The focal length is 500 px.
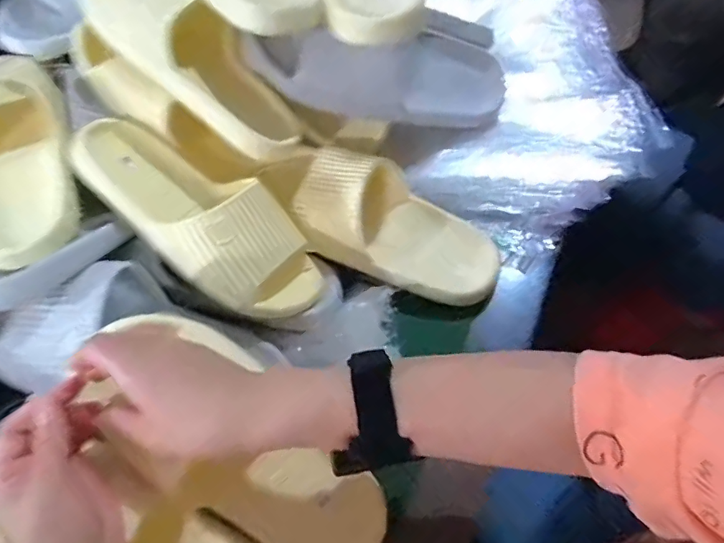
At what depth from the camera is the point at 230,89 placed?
1.505ft

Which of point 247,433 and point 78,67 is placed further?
point 78,67

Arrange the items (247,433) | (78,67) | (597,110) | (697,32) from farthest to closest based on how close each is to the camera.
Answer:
(697,32) → (597,110) → (78,67) → (247,433)

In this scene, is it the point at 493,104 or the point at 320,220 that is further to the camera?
the point at 493,104

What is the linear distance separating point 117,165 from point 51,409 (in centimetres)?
21.6

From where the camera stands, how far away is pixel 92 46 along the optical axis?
45.9cm

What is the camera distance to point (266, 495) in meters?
0.374

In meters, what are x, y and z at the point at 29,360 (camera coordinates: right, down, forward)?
(-0.269, 0.072, 0.401)

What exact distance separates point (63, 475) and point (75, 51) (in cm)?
37.1

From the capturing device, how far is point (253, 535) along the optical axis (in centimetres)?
36.5

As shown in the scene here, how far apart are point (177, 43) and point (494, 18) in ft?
1.318

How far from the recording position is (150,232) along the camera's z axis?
0.418 meters

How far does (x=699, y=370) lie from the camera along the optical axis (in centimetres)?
25.1

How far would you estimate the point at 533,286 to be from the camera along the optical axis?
500 mm

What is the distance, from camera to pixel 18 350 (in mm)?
405

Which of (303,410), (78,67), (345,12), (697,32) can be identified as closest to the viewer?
(303,410)

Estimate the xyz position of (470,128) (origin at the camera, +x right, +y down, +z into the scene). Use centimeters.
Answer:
(11.9, -15.6, 54.0)

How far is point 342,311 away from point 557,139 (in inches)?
11.59

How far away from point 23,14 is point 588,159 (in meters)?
0.592

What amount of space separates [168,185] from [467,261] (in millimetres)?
293

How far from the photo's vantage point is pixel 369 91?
0.498 meters

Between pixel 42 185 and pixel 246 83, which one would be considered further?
pixel 246 83

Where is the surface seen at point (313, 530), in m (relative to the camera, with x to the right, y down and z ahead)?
(-0.037, 0.195, 0.374)
